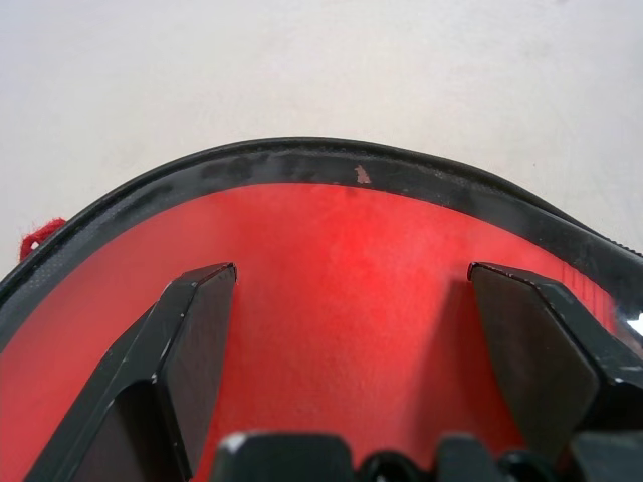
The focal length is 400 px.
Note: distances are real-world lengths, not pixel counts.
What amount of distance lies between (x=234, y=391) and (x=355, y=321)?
3.4cm

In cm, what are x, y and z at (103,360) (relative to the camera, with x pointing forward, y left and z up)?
(6.2, 3.5, -1.9)

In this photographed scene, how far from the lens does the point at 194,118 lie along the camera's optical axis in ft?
0.56

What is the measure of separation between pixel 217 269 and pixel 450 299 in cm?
6.0

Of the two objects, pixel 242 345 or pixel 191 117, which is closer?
pixel 242 345

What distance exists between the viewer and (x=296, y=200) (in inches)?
4.83

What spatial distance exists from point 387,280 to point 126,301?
71 mm

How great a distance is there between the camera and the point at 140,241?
0.12m

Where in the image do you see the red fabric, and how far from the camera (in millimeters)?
[342,241], 114 millimeters

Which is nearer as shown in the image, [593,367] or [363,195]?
[593,367]

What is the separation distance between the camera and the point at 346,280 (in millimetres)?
107

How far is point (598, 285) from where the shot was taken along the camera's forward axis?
10.2 cm

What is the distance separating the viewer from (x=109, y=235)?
0.388 feet

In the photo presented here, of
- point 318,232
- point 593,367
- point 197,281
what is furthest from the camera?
point 318,232

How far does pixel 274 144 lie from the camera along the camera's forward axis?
0.431 feet

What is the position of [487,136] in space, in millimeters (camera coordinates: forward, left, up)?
(151, -64, 41)

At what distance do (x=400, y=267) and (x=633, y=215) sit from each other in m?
0.09

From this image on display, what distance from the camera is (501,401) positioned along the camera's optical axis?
0.09 meters
